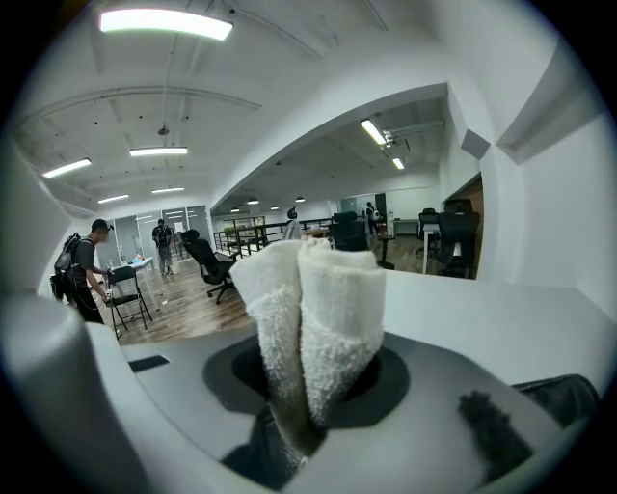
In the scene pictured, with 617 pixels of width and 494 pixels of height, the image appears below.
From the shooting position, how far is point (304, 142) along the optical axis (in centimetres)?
181.4

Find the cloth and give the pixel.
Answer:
[317, 308]

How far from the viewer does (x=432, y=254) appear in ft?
9.107

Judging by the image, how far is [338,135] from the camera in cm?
346.9

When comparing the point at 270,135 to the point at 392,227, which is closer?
the point at 270,135

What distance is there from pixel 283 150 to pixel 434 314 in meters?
2.557

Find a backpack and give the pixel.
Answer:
(66, 258)

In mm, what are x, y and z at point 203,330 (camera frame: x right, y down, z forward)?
(-1190, 901, 1270)

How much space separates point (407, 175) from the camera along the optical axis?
4.876 m

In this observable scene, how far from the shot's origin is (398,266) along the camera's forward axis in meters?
2.634

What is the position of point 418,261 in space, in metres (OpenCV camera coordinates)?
(2.273, 0.264, 2.638)

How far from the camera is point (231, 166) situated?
342.7cm

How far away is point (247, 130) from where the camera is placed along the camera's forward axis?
2.553 meters

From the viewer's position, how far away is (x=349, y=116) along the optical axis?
1250mm

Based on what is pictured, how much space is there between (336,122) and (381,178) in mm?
5241

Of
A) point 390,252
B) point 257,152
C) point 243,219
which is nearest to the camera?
point 257,152

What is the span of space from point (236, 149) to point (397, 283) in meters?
4.355

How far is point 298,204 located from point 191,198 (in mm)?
4603

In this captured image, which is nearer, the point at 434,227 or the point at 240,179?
the point at 434,227
